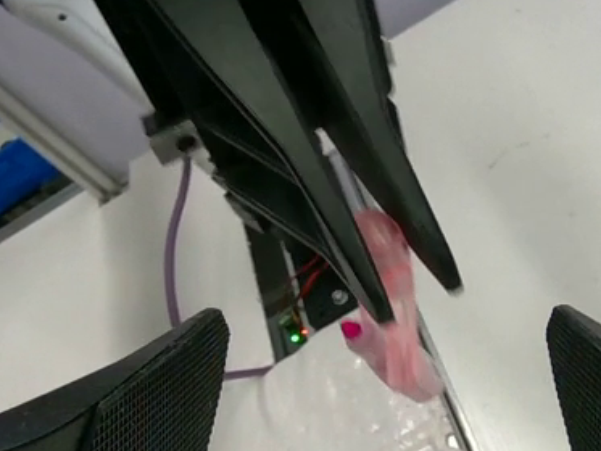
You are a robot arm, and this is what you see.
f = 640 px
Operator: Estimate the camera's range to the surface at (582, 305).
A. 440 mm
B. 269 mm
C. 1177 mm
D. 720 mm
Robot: A
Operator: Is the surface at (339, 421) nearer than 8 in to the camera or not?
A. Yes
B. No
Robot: B
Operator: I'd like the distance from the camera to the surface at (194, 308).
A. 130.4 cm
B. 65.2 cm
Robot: B
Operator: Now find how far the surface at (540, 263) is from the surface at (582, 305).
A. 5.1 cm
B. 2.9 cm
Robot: A
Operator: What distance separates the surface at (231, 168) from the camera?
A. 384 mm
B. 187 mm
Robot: B
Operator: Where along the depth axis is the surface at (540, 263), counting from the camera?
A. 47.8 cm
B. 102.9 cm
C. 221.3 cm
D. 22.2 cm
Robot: A
